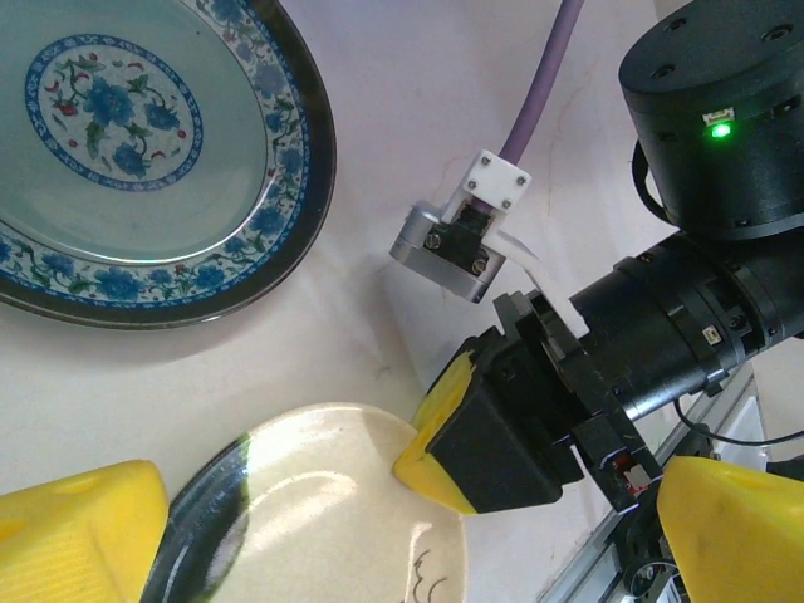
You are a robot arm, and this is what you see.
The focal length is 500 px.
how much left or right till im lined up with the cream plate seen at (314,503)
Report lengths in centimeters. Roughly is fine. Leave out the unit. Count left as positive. 4
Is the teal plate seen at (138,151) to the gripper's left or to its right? left
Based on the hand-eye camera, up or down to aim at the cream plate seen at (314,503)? down
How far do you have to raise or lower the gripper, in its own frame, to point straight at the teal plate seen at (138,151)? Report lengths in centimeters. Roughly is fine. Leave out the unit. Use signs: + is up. 4
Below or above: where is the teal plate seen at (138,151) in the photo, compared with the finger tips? Above.
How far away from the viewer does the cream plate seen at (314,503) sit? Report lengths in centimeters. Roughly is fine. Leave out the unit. 20
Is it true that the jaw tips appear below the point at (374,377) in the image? Yes.
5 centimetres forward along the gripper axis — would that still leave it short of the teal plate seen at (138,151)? Yes.
